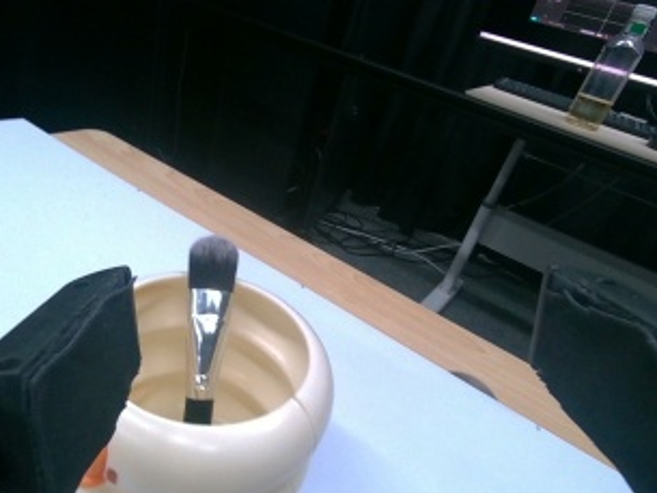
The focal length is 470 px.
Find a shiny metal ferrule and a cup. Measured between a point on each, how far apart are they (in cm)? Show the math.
Shiny metal ferrule: at (207, 304), depth ≈ 19.7 cm
Cup: at (179, 468), depth ≈ 13.8 cm
Difference across the image ≈ 4.3 cm
Depth difference = 19.7 - 13.8 = 5.9 cm
Total distance = √(difference across the image² + depth difference²) = √(4.3² + 5.9²) = 7.3 cm
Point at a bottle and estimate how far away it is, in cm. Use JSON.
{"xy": [623, 48], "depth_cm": 96.7}
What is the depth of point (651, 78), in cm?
122.3
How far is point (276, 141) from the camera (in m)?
1.538
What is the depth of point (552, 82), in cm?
149.6
